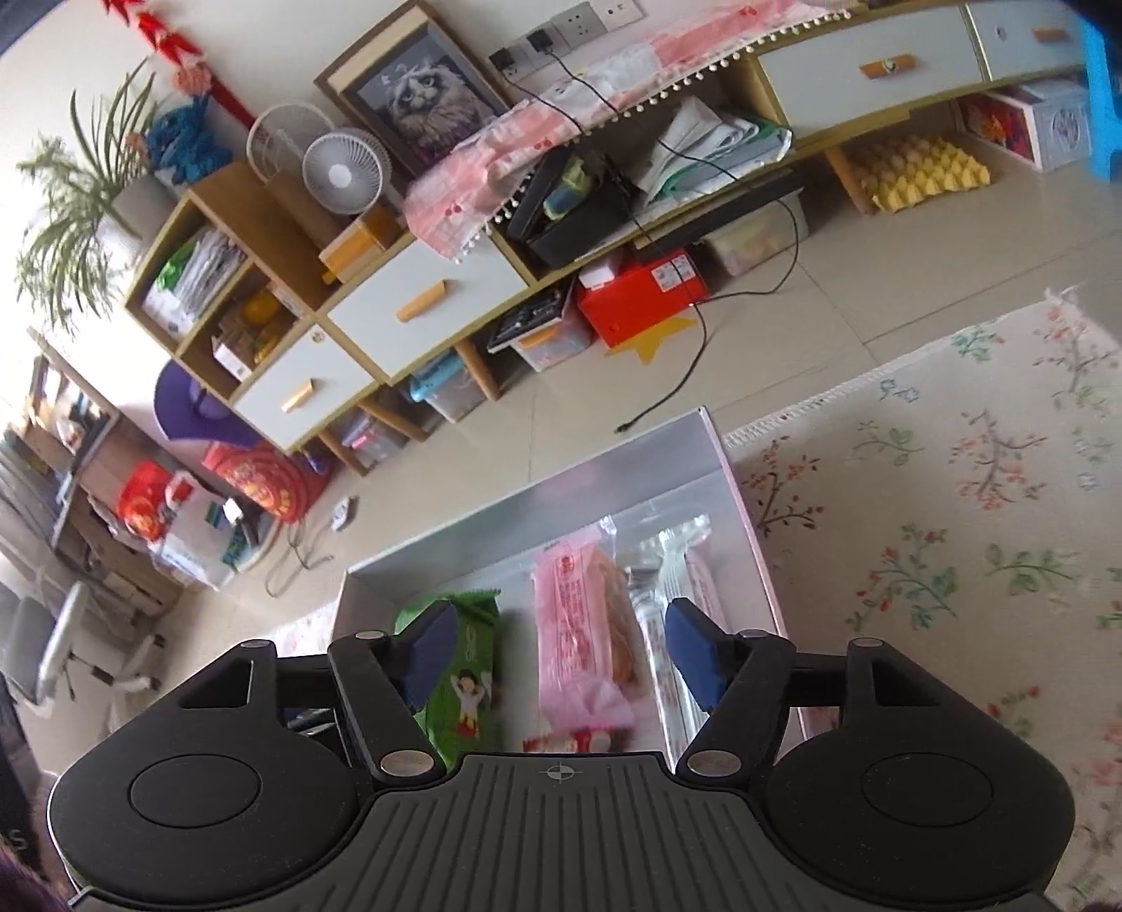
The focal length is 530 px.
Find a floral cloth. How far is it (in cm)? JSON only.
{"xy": [937, 504], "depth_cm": 18.5}
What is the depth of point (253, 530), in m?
1.494
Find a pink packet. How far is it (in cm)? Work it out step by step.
Location: (578, 587)
Edge pixels: (538, 638), (627, 633)
Apparent size = √((627 - 538)² + (638 - 633)²) = 89 px
True size ≈ 4.0 cm
Distance from the camera = focal length × true size / apparent size = 530 × 4.0 / 89 = 23.8 cm
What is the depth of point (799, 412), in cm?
25.8
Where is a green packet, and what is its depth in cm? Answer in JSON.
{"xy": [457, 720], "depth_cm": 22.0}
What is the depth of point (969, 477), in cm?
18.0
